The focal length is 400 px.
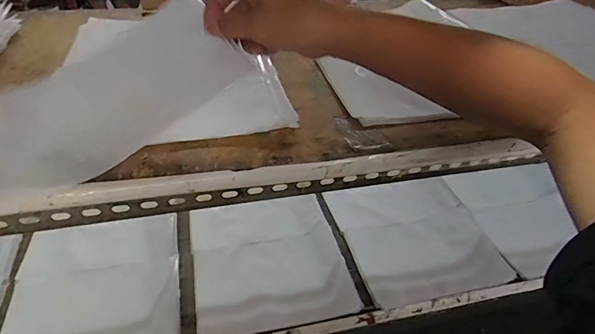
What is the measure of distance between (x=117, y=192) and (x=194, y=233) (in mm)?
399

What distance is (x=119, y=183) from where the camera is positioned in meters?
0.35

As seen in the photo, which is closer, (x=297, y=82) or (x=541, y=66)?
(x=541, y=66)

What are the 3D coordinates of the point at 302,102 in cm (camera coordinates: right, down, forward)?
(0.6, -7.7, 47.8)

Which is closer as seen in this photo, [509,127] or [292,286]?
[509,127]

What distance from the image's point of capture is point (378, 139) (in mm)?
422

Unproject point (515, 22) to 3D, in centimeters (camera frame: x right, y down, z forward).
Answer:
(48.0, -31.9, 87.3)

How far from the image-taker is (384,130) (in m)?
0.44

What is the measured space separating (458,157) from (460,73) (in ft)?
0.38

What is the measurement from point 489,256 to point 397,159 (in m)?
0.45

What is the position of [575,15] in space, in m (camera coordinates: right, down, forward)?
(0.569, -0.310, 0.811)

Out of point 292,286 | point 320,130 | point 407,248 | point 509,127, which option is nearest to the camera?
point 509,127

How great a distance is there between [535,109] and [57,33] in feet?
2.12

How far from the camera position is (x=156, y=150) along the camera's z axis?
38.5 cm

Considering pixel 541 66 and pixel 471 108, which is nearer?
pixel 541 66

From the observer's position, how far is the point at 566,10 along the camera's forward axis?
81.0 cm

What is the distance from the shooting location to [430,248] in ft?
2.48

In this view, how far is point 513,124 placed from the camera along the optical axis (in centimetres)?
35.5

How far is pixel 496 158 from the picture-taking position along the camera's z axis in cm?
44.5

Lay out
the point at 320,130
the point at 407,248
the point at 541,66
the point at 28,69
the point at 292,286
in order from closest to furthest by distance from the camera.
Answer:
1. the point at 541,66
2. the point at 320,130
3. the point at 28,69
4. the point at 292,286
5. the point at 407,248

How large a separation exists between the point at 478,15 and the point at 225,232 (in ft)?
2.30

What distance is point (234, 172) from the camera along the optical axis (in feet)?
1.20

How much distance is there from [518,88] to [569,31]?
0.70 meters
